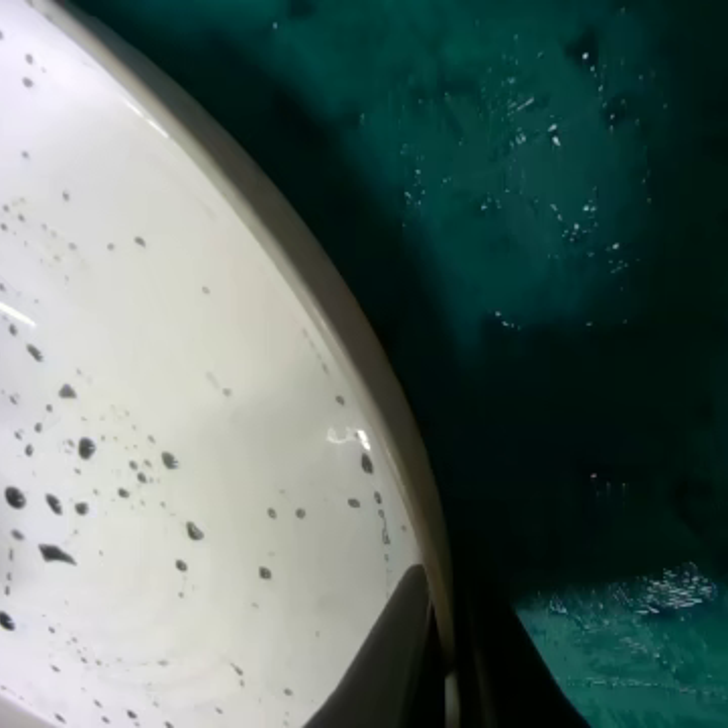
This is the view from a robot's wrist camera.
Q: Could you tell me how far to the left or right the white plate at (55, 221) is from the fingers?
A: 58 millimeters to the left
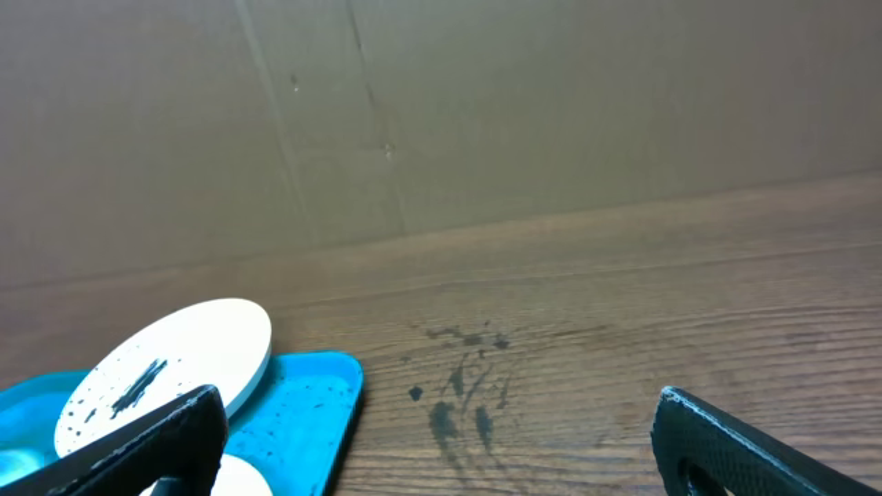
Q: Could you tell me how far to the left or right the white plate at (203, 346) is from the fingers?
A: 241 millimeters to the left
